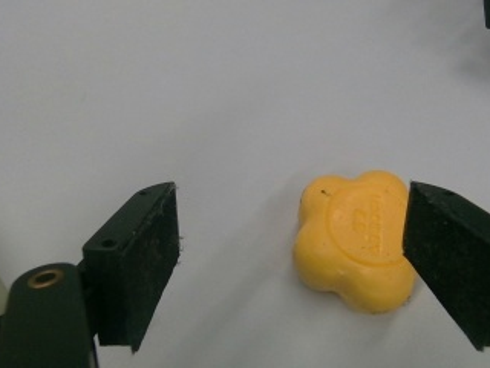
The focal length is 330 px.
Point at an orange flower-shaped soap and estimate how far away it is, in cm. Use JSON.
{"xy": [356, 239], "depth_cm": 14.0}
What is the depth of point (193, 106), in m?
0.225
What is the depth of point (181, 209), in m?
0.186
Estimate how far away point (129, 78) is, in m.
0.239
